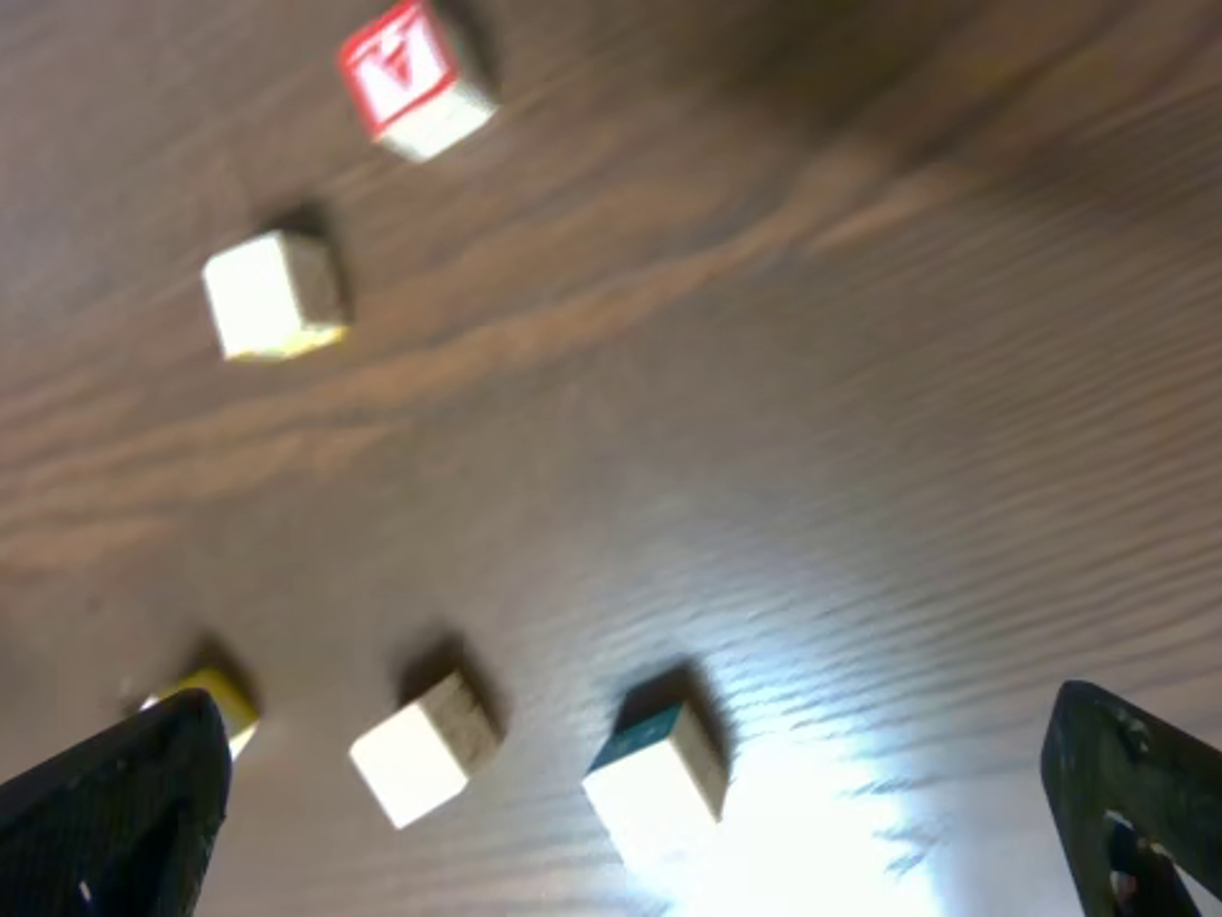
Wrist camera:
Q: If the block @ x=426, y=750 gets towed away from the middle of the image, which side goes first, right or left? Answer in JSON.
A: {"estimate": "left"}
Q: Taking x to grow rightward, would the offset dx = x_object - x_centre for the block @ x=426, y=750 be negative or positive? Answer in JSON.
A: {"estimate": "negative"}
